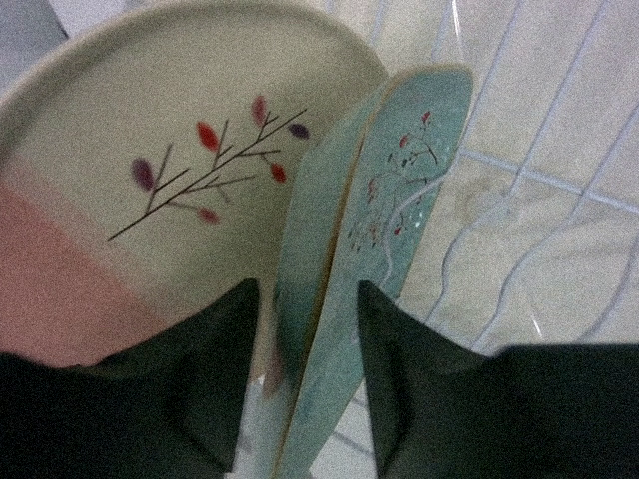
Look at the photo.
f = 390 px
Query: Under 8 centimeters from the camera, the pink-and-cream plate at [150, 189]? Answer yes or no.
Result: no
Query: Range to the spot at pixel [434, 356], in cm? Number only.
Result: 7.4
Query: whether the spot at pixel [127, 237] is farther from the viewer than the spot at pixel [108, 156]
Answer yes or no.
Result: yes
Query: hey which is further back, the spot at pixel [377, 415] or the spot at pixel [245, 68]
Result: spot at pixel [245, 68]
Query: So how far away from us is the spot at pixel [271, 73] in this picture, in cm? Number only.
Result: 13.9
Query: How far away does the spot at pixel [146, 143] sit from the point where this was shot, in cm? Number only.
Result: 12.5
